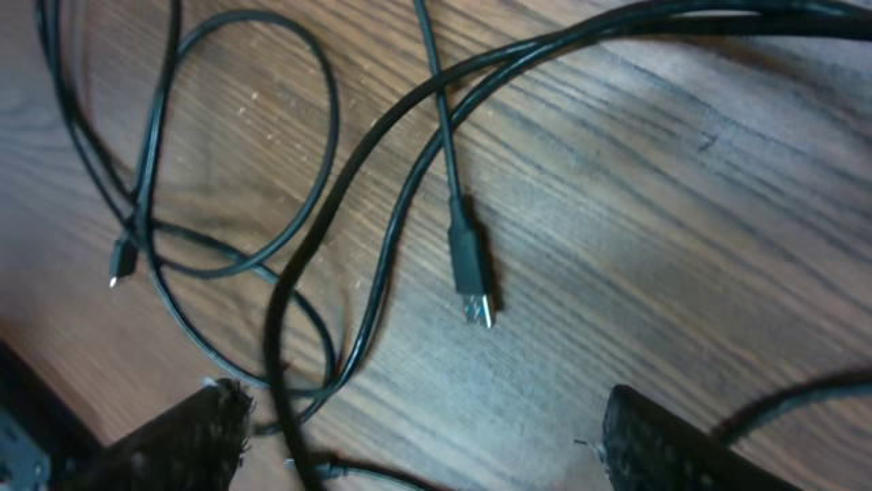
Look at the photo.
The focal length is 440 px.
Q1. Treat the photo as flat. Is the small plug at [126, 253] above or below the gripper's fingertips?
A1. above

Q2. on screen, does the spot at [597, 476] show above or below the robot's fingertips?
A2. below

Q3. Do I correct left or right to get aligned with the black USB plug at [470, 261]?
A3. right

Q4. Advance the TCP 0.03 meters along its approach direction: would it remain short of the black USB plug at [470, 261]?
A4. yes

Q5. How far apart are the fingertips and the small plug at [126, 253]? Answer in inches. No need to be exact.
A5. 9 inches

